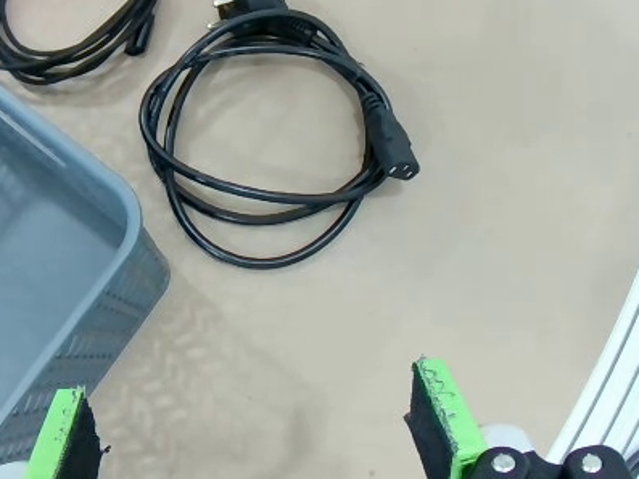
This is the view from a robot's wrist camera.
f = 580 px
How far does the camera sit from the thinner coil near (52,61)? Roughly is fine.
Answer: 35 cm.
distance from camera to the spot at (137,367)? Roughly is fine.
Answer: 33 cm.
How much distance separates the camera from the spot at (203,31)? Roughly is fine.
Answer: 38 cm.
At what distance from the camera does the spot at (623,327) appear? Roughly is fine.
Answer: 51 cm.
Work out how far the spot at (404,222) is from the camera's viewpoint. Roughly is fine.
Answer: 36 cm.
